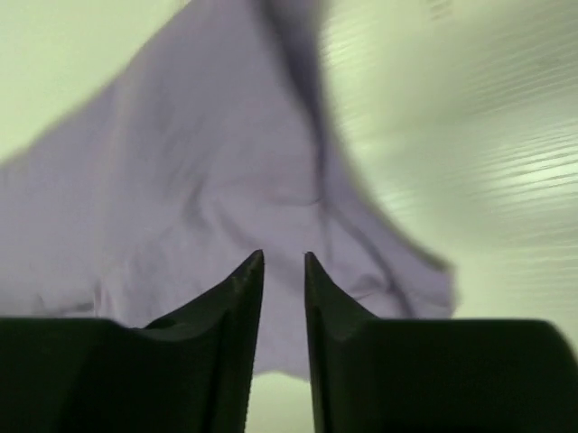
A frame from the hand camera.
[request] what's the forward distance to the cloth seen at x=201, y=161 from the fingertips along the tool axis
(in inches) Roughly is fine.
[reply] 3 in
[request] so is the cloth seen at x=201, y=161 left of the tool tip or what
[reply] yes
